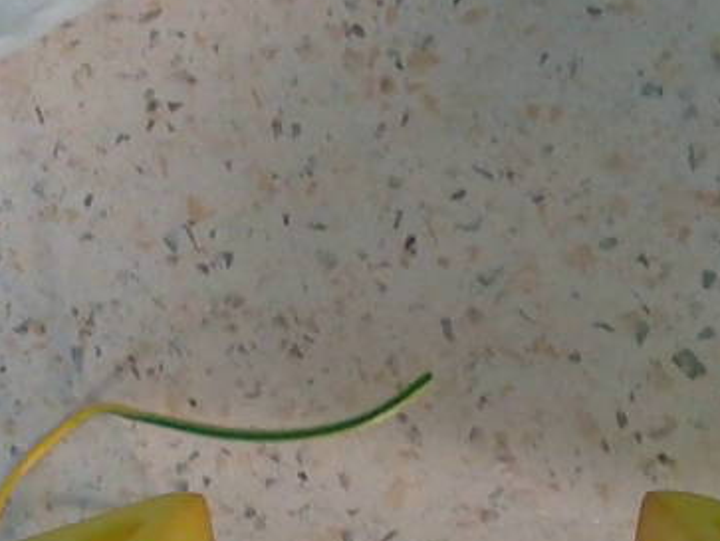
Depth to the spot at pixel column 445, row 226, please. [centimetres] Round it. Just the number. 12
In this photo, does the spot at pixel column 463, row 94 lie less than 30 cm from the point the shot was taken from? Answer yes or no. yes
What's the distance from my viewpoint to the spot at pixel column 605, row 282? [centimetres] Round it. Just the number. 11
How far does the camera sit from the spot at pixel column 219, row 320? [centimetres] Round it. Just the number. 13
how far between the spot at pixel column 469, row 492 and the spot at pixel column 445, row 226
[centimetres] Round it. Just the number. 4
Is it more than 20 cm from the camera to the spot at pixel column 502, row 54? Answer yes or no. no
